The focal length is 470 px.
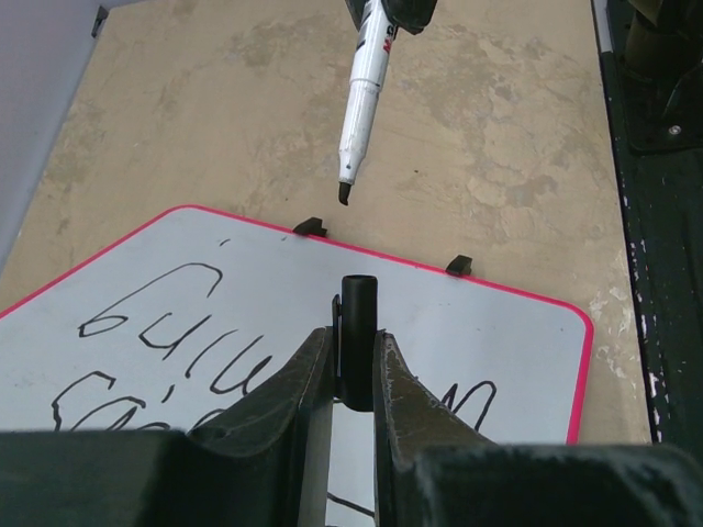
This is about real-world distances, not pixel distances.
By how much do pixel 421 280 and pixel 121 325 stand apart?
0.770 feet

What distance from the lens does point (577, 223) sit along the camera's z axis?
0.408 meters

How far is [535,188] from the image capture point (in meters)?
0.434

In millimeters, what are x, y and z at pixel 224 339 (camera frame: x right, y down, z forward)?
(-91, 55, 347)

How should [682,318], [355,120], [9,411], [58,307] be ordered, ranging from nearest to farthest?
1. [355,120]
2. [9,411]
3. [682,318]
4. [58,307]

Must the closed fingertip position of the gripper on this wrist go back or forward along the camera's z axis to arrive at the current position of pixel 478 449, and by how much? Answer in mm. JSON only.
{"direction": "back", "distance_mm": 115}

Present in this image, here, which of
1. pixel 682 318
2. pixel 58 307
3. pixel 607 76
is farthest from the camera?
pixel 607 76

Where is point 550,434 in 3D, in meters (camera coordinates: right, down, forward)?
(0.117, 0.101, 0.269)

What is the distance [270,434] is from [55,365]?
326 mm

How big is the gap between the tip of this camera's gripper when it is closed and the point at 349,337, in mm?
8

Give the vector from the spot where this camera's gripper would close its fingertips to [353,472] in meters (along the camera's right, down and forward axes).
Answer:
(0.000, 0.090, 0.110)

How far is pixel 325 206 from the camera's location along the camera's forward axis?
49.7 cm

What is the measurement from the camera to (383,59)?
135mm

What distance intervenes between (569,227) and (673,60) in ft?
0.549

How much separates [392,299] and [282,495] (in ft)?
1.026

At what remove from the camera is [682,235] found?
0.371 m

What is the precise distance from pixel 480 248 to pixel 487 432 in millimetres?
194

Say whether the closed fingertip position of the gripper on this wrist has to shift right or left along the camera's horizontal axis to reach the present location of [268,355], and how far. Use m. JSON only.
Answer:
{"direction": "left", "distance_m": 0.058}

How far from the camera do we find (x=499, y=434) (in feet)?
0.893

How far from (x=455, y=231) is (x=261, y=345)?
0.689ft

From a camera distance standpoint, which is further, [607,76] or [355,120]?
[607,76]

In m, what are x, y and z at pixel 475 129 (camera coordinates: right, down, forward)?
(0.128, -0.139, 0.481)

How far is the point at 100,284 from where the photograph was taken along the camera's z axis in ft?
1.331

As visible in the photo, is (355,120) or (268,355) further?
(268,355)

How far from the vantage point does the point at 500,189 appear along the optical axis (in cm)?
44.4

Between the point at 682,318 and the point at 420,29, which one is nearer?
the point at 420,29

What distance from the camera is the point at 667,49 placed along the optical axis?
1.250 feet
